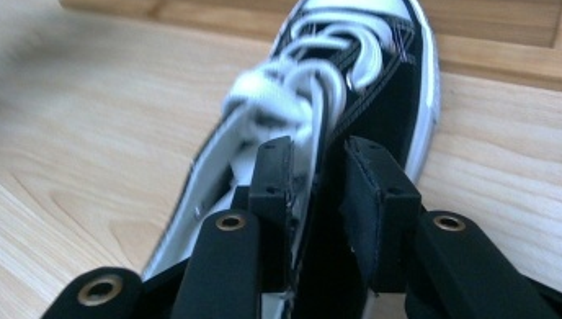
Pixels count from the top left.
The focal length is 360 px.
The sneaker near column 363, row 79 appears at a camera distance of 0.143 m.
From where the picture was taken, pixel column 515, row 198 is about 0.154 m away.
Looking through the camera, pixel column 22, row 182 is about 0.240 m away.
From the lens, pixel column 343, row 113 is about 0.129 m away.
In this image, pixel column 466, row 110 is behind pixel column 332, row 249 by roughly 0.082 m.
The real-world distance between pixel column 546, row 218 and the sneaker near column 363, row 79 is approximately 0.096 m.
